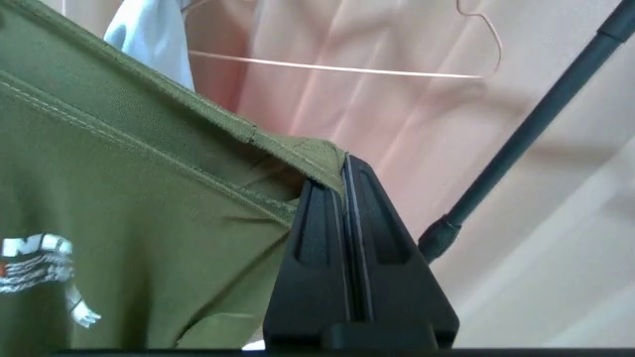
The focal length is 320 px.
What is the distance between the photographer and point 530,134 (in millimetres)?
290

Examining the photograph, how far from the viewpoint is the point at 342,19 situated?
1.563 feet

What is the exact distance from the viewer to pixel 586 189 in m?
0.497

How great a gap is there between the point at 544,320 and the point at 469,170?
367 mm

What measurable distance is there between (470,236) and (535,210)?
11.1 cm

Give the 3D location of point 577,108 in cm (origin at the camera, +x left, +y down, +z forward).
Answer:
(-36.7, -10.0, 44.9)

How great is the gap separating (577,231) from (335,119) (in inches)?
17.49

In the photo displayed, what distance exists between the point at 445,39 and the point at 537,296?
50.7cm

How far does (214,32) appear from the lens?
553 mm

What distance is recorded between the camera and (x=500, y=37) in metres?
0.433

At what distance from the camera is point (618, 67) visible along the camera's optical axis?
1.361ft

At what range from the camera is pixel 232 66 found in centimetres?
57.3

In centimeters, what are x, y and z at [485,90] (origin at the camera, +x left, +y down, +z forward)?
(-24.9, -13.1, 47.2)

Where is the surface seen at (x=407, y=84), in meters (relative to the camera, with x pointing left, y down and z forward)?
(-0.141, -0.148, 0.501)

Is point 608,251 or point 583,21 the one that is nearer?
point 583,21

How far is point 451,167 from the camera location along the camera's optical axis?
0.542m

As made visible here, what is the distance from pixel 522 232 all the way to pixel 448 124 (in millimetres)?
236

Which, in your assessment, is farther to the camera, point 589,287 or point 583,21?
point 589,287

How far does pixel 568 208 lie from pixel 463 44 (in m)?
0.318

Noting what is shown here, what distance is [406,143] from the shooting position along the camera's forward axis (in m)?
0.547
